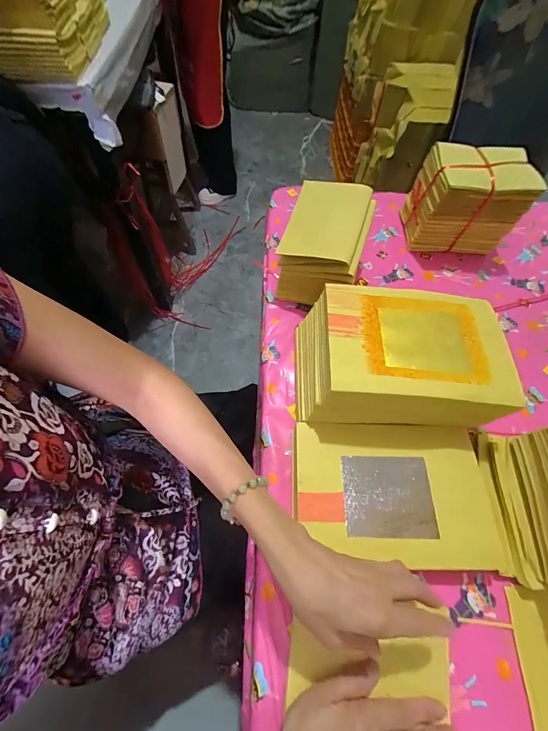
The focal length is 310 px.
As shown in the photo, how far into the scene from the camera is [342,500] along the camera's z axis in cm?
36.7

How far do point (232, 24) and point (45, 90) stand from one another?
196.1 centimetres

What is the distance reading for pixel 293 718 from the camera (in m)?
0.278

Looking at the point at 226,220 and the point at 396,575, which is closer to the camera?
the point at 396,575

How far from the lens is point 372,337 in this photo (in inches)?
14.96

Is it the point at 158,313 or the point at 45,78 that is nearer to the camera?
the point at 45,78

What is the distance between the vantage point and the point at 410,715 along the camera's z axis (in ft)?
0.969

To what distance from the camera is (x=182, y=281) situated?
1504 mm

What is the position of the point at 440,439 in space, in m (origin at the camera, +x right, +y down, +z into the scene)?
(0.216, 0.096, 0.404)

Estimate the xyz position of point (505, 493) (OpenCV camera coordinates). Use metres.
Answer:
(0.286, 0.157, 0.384)

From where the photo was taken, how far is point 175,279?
144.8cm

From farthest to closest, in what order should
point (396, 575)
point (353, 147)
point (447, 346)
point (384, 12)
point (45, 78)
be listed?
point (353, 147) → point (384, 12) → point (45, 78) → point (447, 346) → point (396, 575)

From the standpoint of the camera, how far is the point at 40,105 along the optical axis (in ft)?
2.327

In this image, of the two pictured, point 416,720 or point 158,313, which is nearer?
point 416,720

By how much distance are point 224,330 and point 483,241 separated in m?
1.024

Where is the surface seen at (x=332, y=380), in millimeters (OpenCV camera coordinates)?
(65, 17, 350)

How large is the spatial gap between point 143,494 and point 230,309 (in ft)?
3.601

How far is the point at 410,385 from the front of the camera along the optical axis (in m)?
0.347

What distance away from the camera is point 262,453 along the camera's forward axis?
1.405ft

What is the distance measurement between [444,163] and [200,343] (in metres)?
1.083

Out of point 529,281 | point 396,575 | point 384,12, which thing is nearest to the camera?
point 396,575

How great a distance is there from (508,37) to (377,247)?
77.4 cm

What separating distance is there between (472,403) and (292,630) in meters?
0.318
